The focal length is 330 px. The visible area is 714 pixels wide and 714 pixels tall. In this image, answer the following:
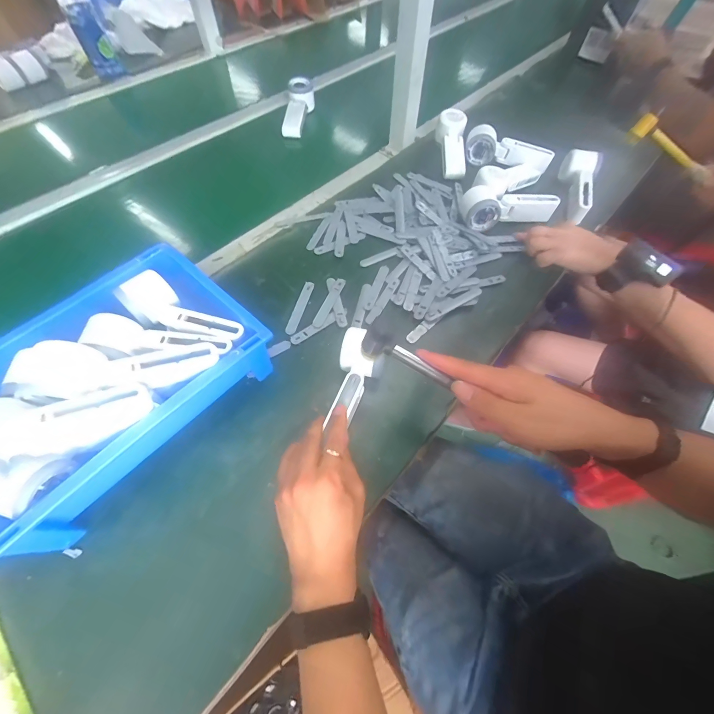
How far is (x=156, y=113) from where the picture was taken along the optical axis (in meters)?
1.01

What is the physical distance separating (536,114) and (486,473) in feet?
3.29

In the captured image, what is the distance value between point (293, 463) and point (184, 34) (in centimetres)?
144.6

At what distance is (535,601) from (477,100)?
1066 millimetres

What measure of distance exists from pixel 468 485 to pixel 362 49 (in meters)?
1.96

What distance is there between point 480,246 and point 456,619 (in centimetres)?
52.8

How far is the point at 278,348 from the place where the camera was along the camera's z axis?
17.99 inches

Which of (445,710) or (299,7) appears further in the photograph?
(299,7)

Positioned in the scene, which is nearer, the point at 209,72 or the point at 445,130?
the point at 445,130

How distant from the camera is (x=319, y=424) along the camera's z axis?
1.195ft

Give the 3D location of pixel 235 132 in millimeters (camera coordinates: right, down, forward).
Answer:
(-286, -526, 774)

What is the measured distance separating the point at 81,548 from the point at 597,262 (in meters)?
0.73

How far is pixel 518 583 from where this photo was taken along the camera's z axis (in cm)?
41.7

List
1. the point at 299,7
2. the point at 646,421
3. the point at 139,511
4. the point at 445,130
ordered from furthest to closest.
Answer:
the point at 299,7
the point at 445,130
the point at 139,511
the point at 646,421

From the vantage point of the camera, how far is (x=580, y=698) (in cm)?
38.8

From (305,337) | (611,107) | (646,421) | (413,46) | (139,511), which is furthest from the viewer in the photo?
(611,107)

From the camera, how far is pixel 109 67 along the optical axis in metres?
0.90

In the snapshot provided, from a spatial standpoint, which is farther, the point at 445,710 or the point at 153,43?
the point at 153,43

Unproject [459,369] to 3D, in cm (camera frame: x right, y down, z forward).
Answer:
(9.5, 1.2, 30.9)

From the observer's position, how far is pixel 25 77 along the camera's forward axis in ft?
2.81

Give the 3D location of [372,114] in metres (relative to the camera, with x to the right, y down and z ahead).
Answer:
(0.049, -0.768, 1.046)

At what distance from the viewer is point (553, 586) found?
0.42 m

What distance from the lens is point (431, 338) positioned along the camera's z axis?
1.551 feet
